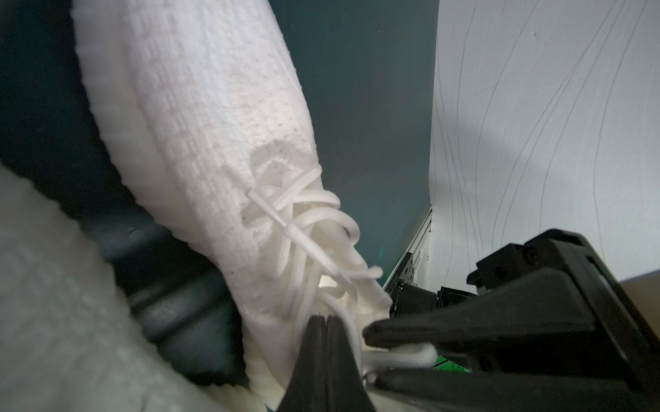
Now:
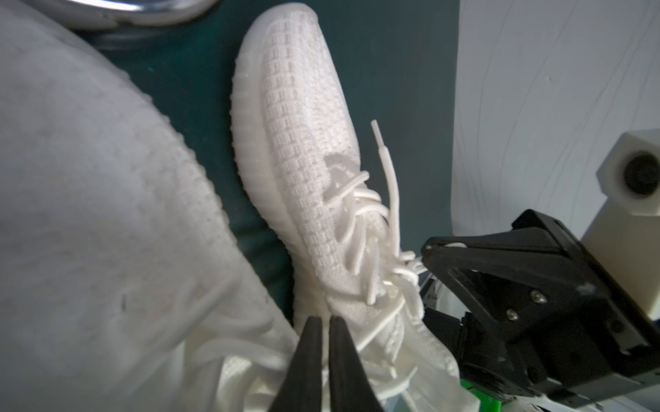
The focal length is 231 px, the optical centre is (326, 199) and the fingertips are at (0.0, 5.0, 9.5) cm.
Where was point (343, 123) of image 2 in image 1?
[285, 94]
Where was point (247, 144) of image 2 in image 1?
[119, 137]
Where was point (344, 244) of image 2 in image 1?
[277, 285]
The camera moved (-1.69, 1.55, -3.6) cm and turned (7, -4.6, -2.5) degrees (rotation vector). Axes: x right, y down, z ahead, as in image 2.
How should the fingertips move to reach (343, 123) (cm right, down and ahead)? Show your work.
Match in image 1: (285, 94)
Lens distortion: small
Corrected for the turn = (285, 94) rotated by (-7, 4.6, 2.5) degrees = (309, 126)
Parallax in x = 309 - 343 = -34 px
Pixels from centre = 309 - 326 = -17 px
Depth = (focal length × move right - pixels from centre × move ahead) / parallax = (231 × (-1.69) - (-17) × (-3.6)) / (-34) = (-390.39 - 61.2) / (-34) = -451.59 / (-34) = 13.3 cm
Right of the camera ≈ 1.0 cm
Down from the camera ≈ -4.1 cm
From the fingertips = (right, down, depth) - fingertips = (1.0, -4.1, 13.3) - (0.0, 5.0, 9.5) = (1.0, -9.1, 3.8) cm
Would closing now pinch that exact spot? no
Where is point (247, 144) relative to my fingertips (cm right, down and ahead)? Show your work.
Match in image 1: (119, 137)
Lens distortion: small
Corrected for the turn = (119, 137) rotated by (-7, 4.6, 2.5) degrees = (157, 162)
Parallax in x = 157 - 247 = -90 px
Pixels from centre = 157 - 326 = -169 px
Depth = (focal length × move right - pixels from centre × move ahead) / parallax = (231 × (-1.69) - (-169) × (-3.6)) / (-90) = (-390.39 - 608.4) / (-90) = -998.79 / (-90) = 11.1 cm
Right of the camera = (x - centre x) × depth / focal length = (247 - 326) × 11.1 / 231 = -3.8 cm
Down from the camera = (y - centre y) × depth / focal length = (144 - 199) × 11.1 / 231 = -2.6 cm
From the fingertips = (right, down, depth) - fingertips = (-3.8, -2.6, 11.1) - (0.0, 5.0, 9.5) = (-3.8, -7.6, 1.6) cm
Would closing now pinch that exact spot? no
